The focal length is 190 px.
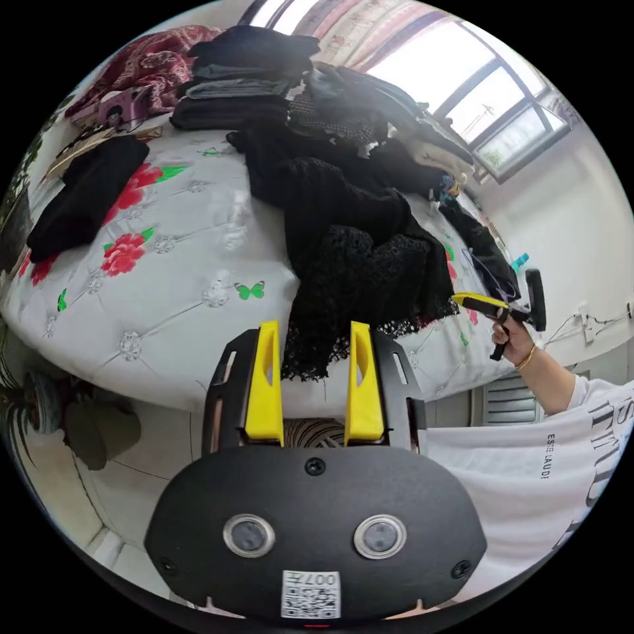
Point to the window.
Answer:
(475, 92)

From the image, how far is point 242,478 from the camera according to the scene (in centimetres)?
4.1

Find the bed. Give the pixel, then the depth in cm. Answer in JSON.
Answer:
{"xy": [172, 264], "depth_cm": 20.2}

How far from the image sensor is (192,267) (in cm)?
21.3

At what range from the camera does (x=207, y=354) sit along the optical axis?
18.9cm

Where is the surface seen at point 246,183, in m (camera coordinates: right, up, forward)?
(-0.148, 0.278, 0.294)

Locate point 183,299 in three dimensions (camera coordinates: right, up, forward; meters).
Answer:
(-0.171, 0.028, 0.196)

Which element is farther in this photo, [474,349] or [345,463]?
[474,349]

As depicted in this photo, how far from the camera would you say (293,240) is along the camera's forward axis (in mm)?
263

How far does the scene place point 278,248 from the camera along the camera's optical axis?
27.6cm

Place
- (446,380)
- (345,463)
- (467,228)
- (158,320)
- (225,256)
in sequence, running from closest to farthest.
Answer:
(345,463) < (158,320) < (225,256) < (446,380) < (467,228)

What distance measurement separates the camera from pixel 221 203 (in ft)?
0.85

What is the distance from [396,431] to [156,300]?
0.897 feet

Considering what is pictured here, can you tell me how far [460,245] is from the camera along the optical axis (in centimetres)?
60.8

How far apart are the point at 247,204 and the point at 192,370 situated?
286mm

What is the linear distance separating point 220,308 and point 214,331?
0.03 meters

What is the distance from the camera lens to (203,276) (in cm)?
21.6

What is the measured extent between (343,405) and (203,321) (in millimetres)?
210

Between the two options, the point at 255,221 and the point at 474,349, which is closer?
the point at 255,221
